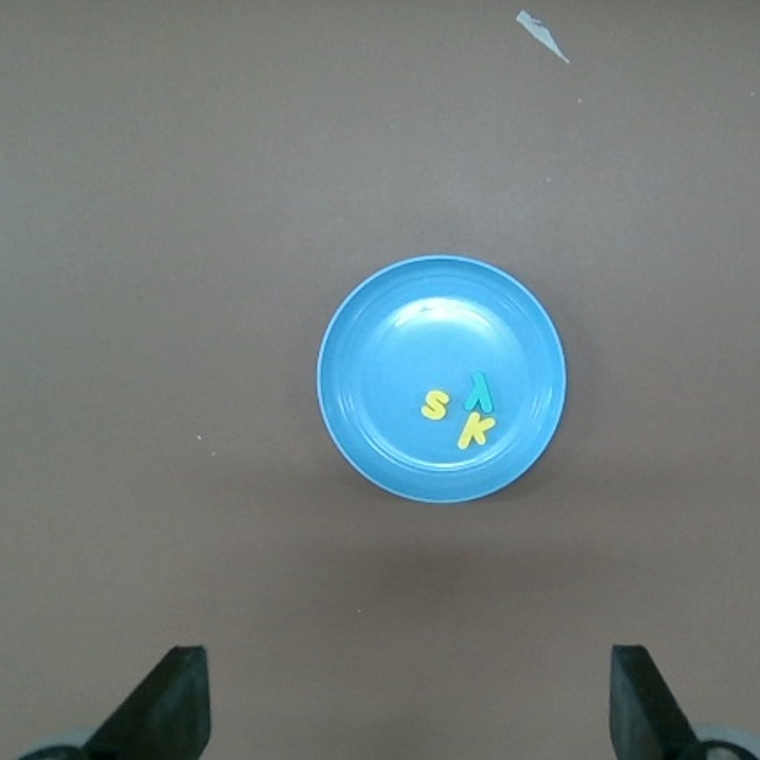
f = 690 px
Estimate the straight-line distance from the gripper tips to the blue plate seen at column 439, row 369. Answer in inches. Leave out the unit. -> 15.9
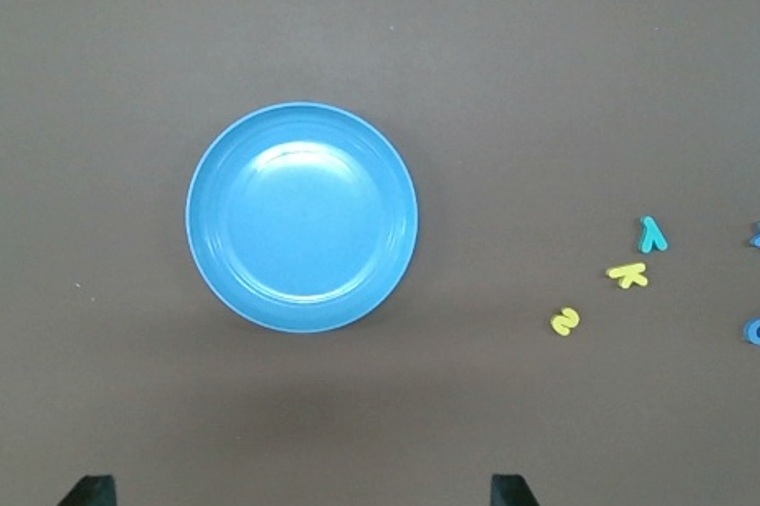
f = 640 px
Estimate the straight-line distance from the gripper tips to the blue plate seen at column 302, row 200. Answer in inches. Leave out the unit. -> 16.1
